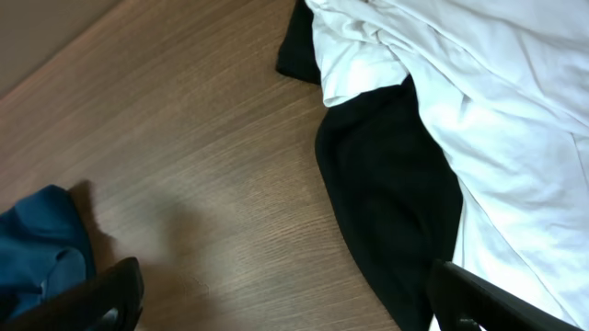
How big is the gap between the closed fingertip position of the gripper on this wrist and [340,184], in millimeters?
156

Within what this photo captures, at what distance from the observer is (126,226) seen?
13.82 inches

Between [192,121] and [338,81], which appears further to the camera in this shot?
[192,121]

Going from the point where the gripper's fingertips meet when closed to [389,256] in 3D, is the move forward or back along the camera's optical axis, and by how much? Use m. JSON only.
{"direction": "forward", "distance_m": 0.146}

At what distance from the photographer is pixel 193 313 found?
312mm

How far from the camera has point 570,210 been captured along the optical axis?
207 millimetres

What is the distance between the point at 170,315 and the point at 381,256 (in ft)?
0.78

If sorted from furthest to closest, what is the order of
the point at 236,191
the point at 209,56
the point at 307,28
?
the point at 209,56 > the point at 236,191 > the point at 307,28

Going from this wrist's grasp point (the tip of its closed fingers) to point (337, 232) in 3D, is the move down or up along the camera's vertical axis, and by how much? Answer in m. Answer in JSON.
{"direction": "down", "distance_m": 0.026}

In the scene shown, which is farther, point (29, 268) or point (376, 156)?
point (29, 268)

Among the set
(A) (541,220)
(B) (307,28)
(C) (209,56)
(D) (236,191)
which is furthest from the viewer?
(C) (209,56)

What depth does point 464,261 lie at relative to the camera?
0.753ft

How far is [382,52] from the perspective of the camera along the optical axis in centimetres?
23.3

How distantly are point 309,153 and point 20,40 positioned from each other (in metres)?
0.41

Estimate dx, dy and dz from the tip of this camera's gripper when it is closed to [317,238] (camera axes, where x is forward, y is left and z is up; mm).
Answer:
(181, -24, -33)

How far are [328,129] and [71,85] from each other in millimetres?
372

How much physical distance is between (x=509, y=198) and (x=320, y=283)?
0.17 metres

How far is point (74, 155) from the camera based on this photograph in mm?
389

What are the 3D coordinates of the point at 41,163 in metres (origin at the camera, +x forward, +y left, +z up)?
(0.409, 0.346, 0.002)

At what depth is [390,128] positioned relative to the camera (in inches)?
9.59

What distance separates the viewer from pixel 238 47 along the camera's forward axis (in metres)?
0.32

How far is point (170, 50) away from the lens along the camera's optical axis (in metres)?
0.35

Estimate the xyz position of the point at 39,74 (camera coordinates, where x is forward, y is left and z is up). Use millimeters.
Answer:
(425, 364, 131)

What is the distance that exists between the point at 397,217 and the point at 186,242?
21.9cm

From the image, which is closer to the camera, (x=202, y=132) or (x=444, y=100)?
(x=444, y=100)

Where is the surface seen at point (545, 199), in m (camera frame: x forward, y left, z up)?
(0.211, -0.182, -0.025)

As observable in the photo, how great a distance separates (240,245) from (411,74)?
0.723ft
